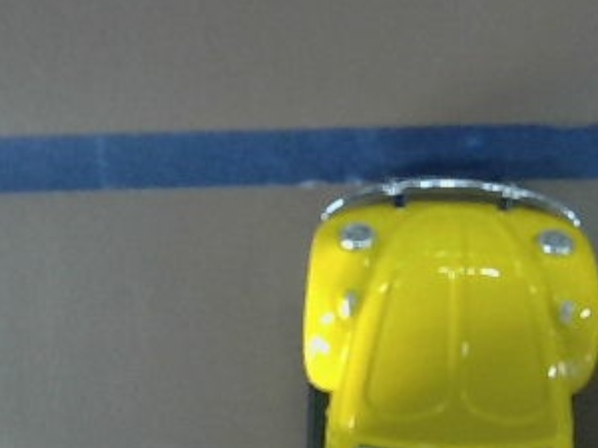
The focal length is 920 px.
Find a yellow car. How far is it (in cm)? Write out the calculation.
Location: (455, 313)
Opposite edges: (325, 423), (571, 423)
Span in the image = 571 - 325 = 246 px
Real span: about 3.5 cm
Depth = focal length * real span / span in the image = 920 * 3.5 / 246 = 13.1 cm
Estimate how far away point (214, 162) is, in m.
0.16
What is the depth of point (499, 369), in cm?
13.2
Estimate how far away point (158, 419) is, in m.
0.17
